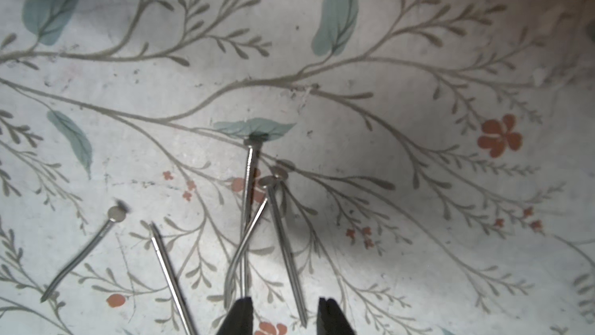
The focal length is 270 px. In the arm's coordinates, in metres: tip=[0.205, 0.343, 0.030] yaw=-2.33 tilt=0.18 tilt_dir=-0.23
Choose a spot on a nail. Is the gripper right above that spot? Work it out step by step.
Nail: at (117, 212)
Going straight down, the gripper lands at: (294, 270)
Gap right in the image ≈ -0.074 m
Gap up in the image ≈ 0.023 m
Image right, in the arm's axes = (cos(yaw), sin(yaw)) = (cos(-2.33), sin(-2.33)) = (-0.688, -0.725)
Image up, in the arm's axes = (-sin(yaw), cos(yaw)) = (0.725, -0.688)
Move = gap right * image right + gap up * image up = -0.074 * (-0.688, -0.725) + 0.023 * (0.725, -0.688) = (0.068, 0.038) m
Goal = tip + move = (0.205, 0.343) + (0.068, 0.038) = (0.273, 0.381) m
Length of the move = sqrt(0.068^2 + 0.038^2) = 0.078 m
Lined up (within 0.02 m)? 0.078 >= 0.02, so no
